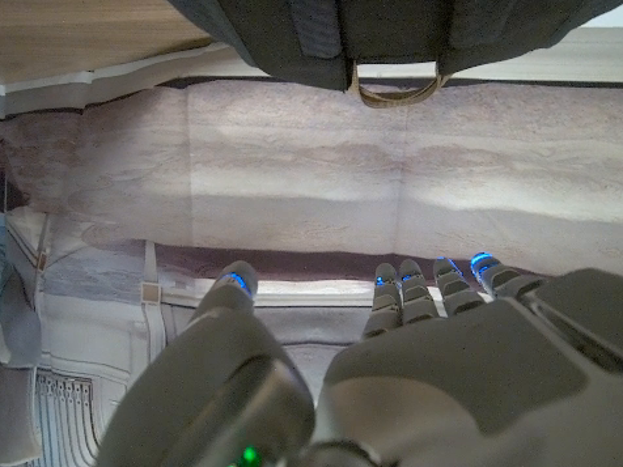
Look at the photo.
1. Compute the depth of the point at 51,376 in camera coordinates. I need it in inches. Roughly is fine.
The camera's distance to the point at 51,376 comes out to 18 in.
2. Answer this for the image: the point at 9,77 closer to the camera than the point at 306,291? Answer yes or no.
no
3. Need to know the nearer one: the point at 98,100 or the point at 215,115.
Comparing the point at 98,100 and the point at 215,115, the smaller distance from the camera belongs to the point at 215,115.
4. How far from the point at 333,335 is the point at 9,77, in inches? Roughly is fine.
Between the point at 9,77 and the point at 333,335, the distance is 26 in.
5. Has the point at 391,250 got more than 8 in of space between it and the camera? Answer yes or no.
yes
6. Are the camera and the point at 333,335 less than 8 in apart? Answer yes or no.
no
